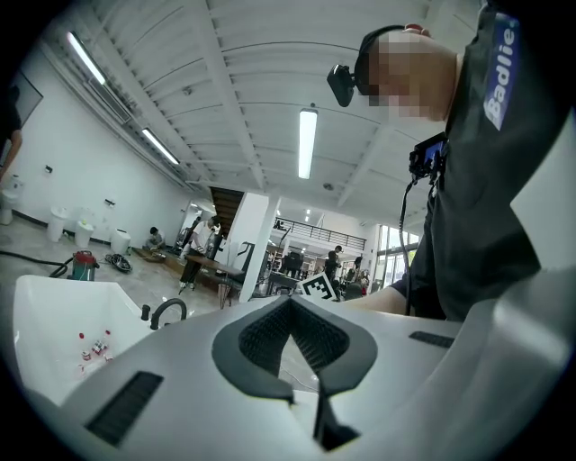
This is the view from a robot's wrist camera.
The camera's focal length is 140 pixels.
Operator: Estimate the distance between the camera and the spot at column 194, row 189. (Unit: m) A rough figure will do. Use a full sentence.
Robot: The estimated depth of the spot at column 194, row 189 from the camera is 4.3 m.
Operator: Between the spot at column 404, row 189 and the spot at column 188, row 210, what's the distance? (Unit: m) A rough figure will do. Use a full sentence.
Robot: As the crow flies, the spot at column 404, row 189 to the spot at column 188, row 210 is 6.4 m.
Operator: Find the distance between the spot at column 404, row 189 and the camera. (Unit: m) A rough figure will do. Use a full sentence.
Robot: The camera is separated from the spot at column 404, row 189 by 2.1 m.
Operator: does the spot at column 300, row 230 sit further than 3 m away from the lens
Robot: yes
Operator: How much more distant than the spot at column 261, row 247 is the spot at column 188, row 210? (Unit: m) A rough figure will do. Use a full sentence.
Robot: Subtracting the depth of the spot at column 261, row 247 from that of the spot at column 188, row 210 gives 1.3 m.
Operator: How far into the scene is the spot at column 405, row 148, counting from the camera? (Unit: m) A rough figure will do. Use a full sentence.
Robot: As far as I can tell, the spot at column 405, row 148 is 1.4 m from the camera.
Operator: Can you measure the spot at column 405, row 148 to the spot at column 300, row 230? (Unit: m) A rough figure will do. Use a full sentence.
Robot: Measured in 3D, the distance from the spot at column 405, row 148 to the spot at column 300, row 230 is 4.2 m.
